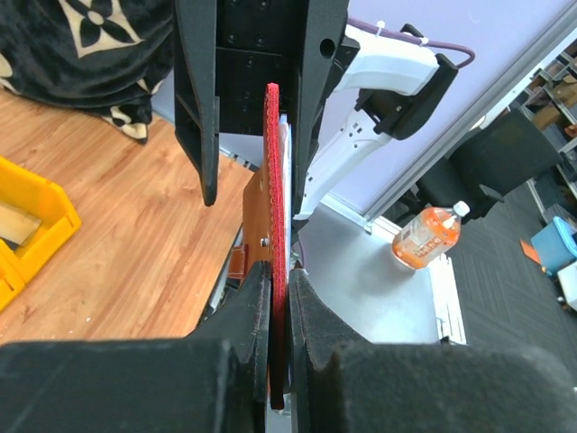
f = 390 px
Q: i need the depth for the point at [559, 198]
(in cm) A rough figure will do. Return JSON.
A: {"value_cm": 450}
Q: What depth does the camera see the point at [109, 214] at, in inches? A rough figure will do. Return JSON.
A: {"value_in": 25}
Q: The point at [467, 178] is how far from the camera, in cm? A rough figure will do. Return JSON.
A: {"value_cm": 258}
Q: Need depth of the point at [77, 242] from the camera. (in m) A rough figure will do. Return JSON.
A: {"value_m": 0.58}
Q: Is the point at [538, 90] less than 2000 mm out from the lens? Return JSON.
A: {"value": false}
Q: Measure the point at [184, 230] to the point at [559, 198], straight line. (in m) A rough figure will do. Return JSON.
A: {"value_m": 5.06}
